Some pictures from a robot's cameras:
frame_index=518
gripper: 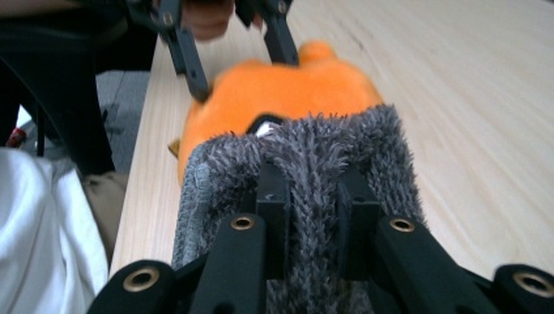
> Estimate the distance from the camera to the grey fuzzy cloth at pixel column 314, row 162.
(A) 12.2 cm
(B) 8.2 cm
(B)
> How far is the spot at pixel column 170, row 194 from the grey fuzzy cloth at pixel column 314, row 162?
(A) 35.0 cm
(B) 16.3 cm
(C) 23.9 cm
(B)
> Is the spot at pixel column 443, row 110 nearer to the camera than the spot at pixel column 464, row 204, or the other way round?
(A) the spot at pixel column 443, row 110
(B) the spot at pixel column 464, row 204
(B)
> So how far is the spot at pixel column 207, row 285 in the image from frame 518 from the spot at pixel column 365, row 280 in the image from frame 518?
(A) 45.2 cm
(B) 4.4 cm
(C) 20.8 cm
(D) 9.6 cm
(B)
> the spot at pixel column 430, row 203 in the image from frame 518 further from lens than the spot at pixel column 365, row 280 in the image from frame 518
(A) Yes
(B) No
(A)
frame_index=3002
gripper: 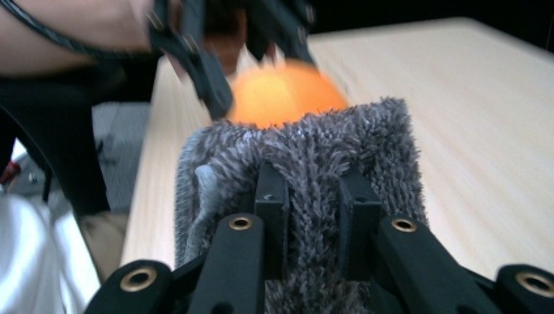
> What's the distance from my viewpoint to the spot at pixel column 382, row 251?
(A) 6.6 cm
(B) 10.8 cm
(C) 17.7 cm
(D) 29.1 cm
(A)
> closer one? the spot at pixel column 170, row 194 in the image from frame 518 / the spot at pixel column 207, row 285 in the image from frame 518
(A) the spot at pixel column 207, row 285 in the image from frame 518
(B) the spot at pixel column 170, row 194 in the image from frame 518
(A)
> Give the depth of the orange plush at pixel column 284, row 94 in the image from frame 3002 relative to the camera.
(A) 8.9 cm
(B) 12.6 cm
(B)
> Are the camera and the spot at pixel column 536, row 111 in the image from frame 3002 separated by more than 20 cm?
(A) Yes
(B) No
(A)
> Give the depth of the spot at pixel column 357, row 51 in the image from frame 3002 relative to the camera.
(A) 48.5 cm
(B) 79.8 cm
(A)
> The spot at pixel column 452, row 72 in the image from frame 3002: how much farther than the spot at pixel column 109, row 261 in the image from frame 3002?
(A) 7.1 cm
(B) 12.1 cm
(B)
